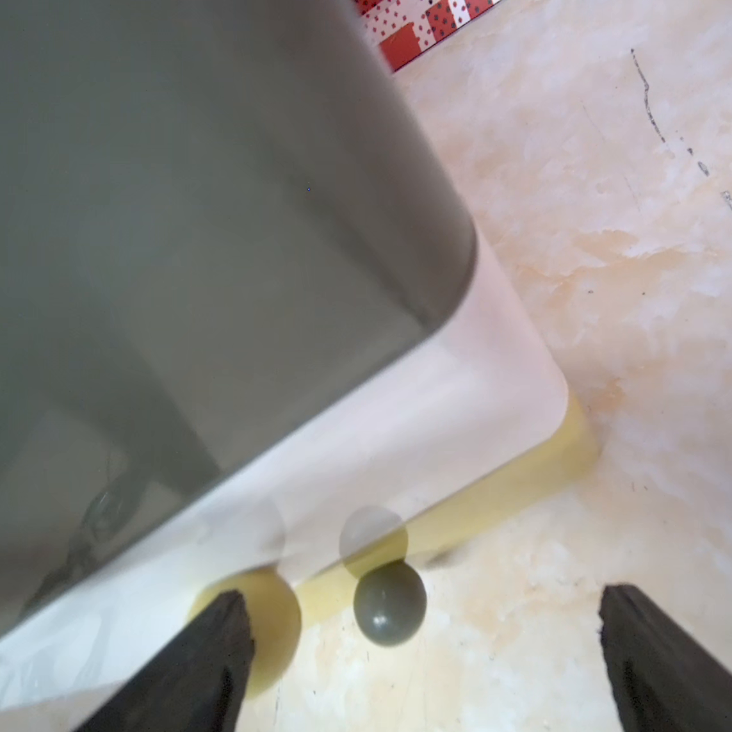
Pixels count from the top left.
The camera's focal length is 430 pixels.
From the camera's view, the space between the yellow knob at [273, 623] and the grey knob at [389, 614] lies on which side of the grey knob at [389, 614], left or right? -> Left.
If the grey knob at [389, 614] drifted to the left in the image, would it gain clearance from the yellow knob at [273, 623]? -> No.
